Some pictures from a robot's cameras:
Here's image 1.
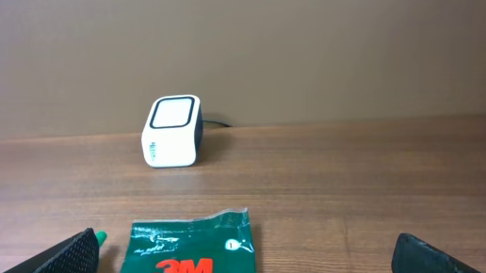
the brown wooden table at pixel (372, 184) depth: 16.6 inches
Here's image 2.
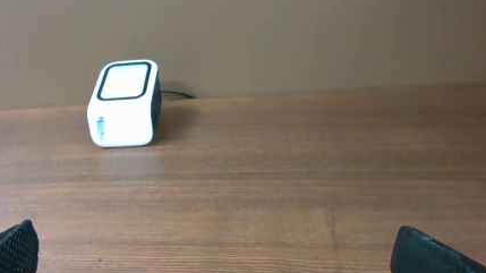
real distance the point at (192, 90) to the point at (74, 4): 9.4 inches
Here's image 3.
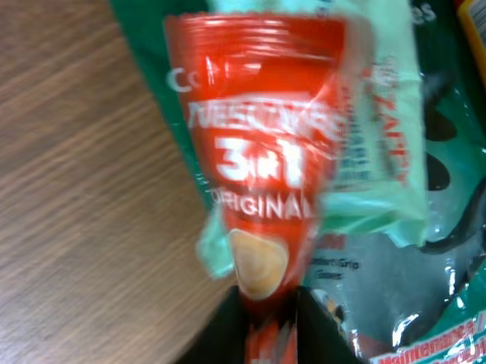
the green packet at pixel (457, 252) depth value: 5.2 inches
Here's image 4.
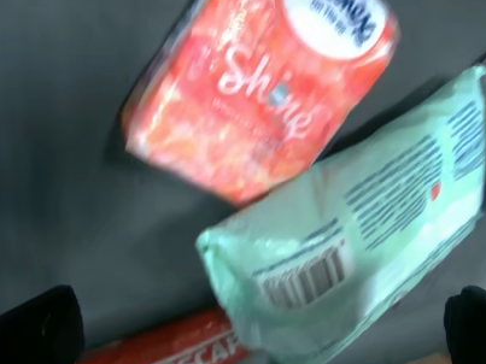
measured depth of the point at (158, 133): 3.9 inches
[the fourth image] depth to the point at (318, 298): 4.4 inches
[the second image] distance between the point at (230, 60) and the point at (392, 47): 10.2 inches
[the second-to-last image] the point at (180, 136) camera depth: 5.2 inches
